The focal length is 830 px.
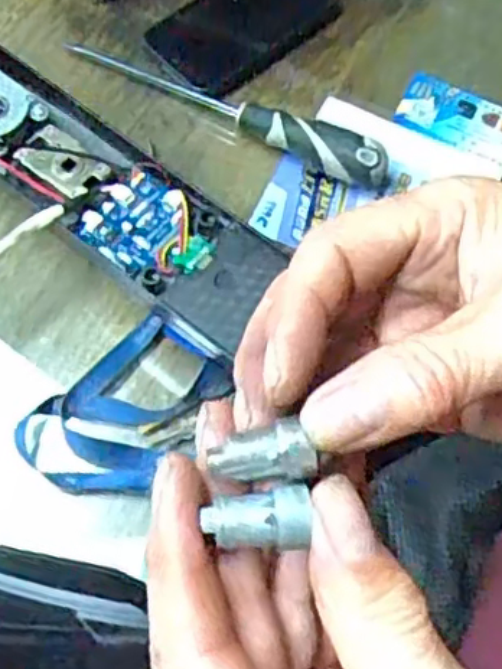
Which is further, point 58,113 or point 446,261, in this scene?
point 58,113

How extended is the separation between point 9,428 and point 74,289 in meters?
0.098

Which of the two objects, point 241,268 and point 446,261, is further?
point 241,268

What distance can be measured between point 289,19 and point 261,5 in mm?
24

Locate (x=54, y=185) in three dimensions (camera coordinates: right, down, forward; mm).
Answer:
(-122, -93, 506)

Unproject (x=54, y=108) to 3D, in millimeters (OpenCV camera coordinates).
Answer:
(-128, -147, 527)

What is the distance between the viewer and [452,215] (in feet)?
0.743

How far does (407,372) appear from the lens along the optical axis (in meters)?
0.199

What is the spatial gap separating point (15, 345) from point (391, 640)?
0.394 metres

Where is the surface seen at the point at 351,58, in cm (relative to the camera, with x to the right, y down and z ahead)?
(7.8, -21.5, 63.0)

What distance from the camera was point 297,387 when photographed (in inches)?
8.16

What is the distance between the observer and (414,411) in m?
0.198

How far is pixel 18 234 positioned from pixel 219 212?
0.118 metres

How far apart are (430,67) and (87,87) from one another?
0.878 feet

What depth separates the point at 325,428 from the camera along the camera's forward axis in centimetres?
19.9

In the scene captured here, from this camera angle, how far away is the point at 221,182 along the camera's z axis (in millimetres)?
589

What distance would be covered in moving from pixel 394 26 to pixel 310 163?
0.537ft

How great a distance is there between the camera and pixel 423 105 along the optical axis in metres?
0.602

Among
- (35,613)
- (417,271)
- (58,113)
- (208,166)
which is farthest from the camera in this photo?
(208,166)

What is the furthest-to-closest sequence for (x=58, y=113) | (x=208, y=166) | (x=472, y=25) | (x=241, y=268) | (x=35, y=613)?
1. (x=472, y=25)
2. (x=208, y=166)
3. (x=58, y=113)
4. (x=241, y=268)
5. (x=35, y=613)

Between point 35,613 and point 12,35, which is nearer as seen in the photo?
point 35,613

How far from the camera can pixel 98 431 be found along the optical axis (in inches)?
19.54

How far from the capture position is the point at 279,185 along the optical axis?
0.576 metres
